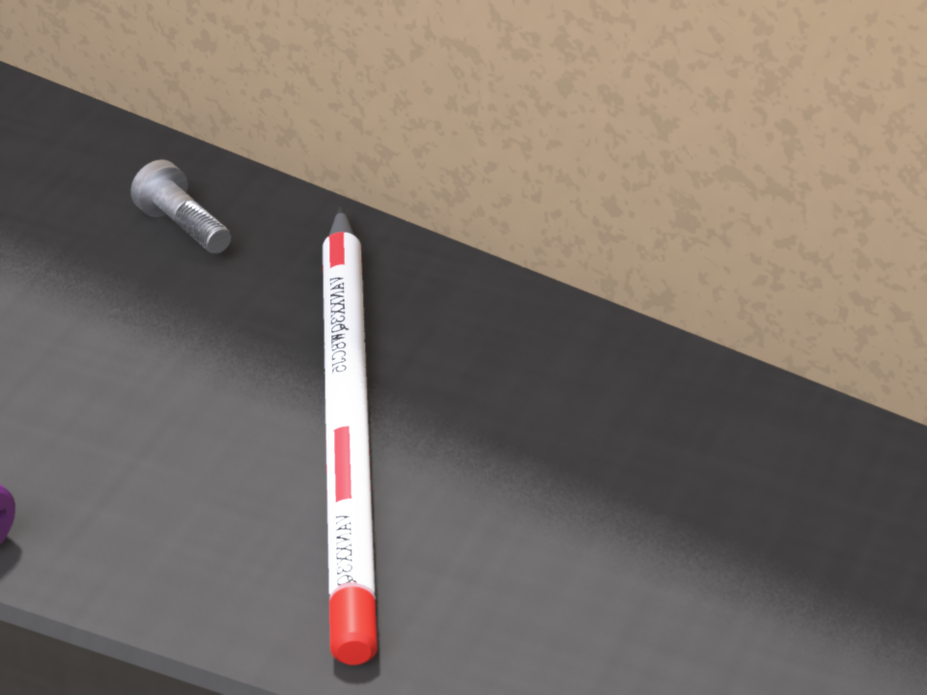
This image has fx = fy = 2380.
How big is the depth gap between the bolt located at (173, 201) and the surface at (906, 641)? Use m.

0.086 m

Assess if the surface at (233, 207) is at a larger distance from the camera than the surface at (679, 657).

Yes

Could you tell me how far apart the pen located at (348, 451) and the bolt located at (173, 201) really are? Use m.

0.085 m

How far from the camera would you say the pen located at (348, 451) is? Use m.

0.420 m

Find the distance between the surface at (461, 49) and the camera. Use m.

0.452 m

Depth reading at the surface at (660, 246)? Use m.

0.450 m

